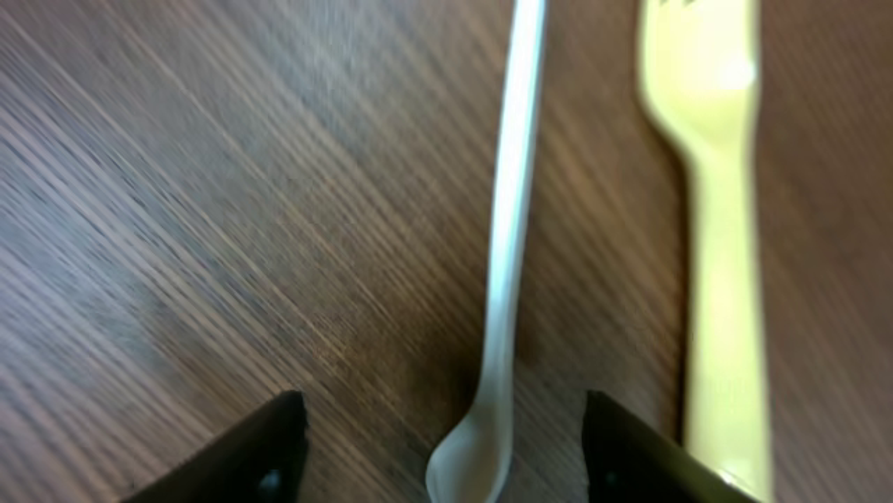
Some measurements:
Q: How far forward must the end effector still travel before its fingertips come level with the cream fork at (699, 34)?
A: Approximately 4.2cm.
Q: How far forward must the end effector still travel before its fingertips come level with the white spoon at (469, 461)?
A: Approximately 0.8cm.
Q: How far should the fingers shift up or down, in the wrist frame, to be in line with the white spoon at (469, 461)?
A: 2.5cm down.
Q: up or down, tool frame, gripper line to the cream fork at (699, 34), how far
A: 7.2cm up.
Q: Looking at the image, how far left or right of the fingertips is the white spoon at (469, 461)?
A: 0.7cm right.
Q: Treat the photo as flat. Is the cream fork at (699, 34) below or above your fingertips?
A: Above.
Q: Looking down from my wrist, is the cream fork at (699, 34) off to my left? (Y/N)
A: N.
